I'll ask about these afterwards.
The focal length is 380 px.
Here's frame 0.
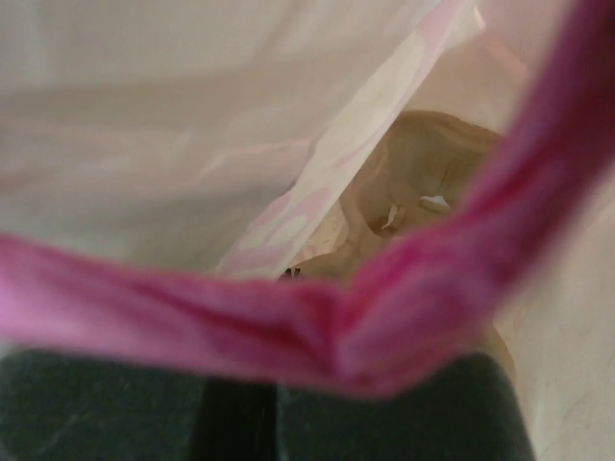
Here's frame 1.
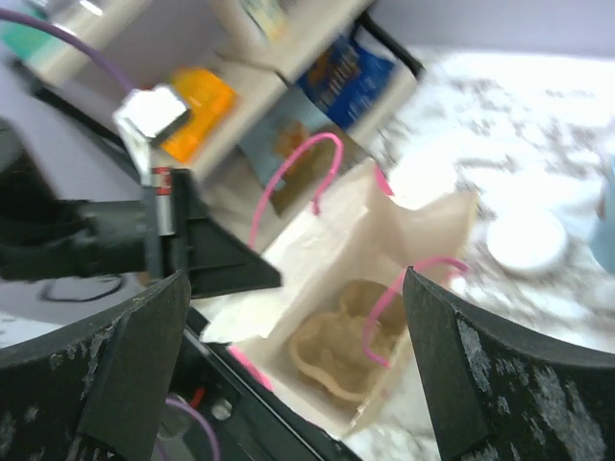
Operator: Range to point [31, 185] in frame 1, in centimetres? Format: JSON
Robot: {"result_cm": 21.2}
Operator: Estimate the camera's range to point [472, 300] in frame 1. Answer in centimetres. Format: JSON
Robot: {"result_cm": 50.5}
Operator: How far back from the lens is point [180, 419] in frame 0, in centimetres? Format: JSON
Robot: {"result_cm": 3.1}
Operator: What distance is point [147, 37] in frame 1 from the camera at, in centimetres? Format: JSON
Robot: {"result_cm": 64.6}
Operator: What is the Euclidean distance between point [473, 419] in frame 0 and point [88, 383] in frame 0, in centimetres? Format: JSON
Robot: {"result_cm": 3.2}
